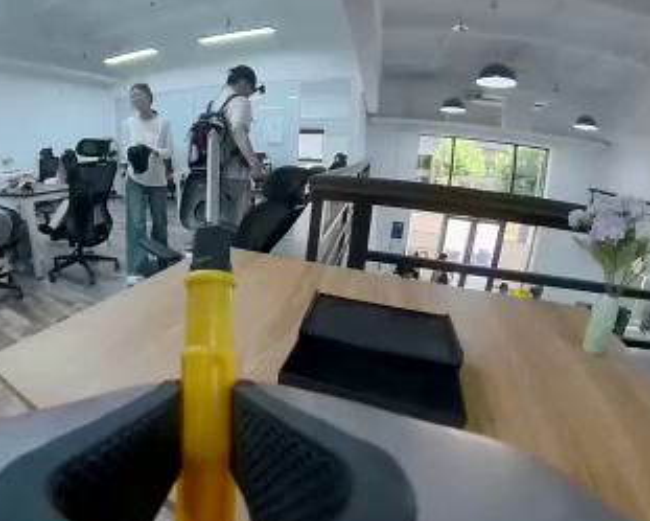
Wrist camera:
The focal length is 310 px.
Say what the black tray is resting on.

On the wooden table.

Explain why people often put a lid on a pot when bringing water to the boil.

A lid traps heat and steam, so the water boils sooner.

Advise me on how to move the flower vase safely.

Grip it gently and keep it upright.

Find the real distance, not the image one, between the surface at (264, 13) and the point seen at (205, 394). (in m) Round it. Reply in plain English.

~5.7 metres

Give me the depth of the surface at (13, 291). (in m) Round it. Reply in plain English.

Close to 1.7 metres.

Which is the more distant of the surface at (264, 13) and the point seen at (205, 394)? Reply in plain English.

The surface at (264, 13) lies farther out.

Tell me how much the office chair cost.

I can't tell the chair's price from a photo.

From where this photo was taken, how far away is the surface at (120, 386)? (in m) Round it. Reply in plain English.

0.4 metres.

